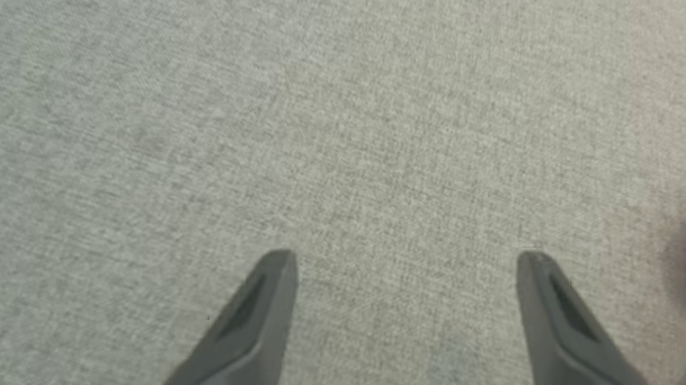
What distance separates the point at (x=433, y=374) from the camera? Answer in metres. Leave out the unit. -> 0.118
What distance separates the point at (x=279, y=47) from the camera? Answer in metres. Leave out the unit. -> 0.167
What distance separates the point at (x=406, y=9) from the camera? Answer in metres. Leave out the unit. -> 0.191
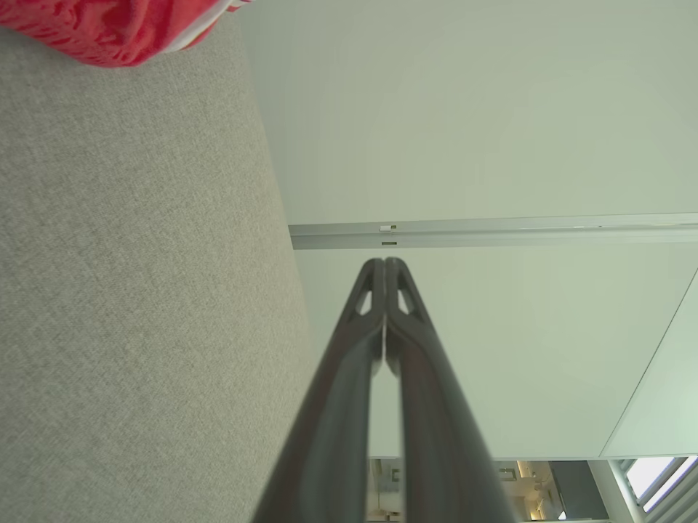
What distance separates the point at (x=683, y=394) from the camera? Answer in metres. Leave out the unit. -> 0.956
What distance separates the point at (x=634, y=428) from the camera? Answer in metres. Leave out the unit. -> 1.056
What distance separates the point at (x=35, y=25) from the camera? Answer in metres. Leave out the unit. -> 0.117
